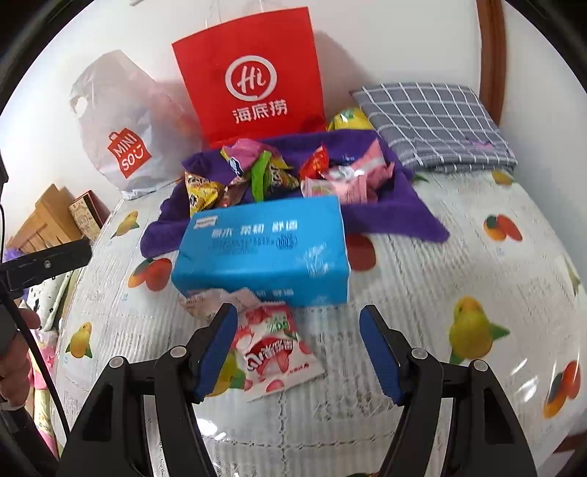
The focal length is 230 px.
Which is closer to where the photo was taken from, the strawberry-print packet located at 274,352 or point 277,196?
strawberry-print packet located at 274,352
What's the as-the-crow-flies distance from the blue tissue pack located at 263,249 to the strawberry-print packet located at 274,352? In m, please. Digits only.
0.081
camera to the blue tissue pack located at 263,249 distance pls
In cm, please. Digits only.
17.5
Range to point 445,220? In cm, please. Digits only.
24.0
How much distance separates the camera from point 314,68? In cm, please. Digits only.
27.5
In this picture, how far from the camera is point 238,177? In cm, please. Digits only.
32.1
